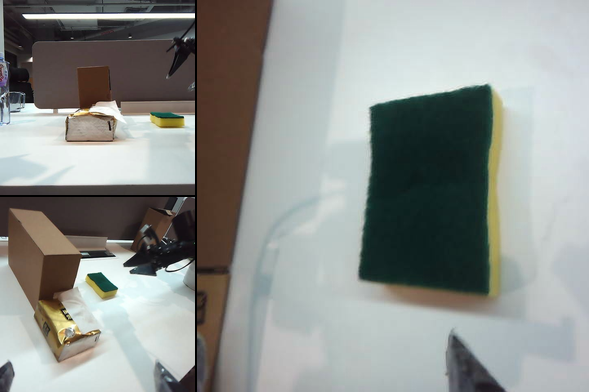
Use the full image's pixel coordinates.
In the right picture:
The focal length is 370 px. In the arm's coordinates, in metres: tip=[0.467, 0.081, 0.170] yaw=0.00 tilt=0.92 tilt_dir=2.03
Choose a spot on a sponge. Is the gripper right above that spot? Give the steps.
Sponge: at (432, 200)
Spot straight below the gripper: (466, 315)
Gap right in the picture ≈ -0.006 m
Gap up in the picture ≈ 0.057 m
Picture right, in the arm's axes = (cos(yaw), sin(yaw)) = (cos(0.00), sin(0.00)) = (1.000, 0.000)
Picture up, in the arm's axes = (-sin(yaw), cos(yaw)) = (0.000, 1.000)
Move = gap right × picture right + gap up × picture up = -0.006 × (1.000, 0.000) + 0.057 × (0.000, 1.000) = (-0.006, 0.057) m
Target = tip + move = (0.467, 0.081) + (-0.006, 0.057) = (0.461, 0.138) m
Distance to move = √((-0.006)² + 0.057²) = 0.057 m
Lined up (within 0.02 m)? 0.057 ≥ 0.02, so no
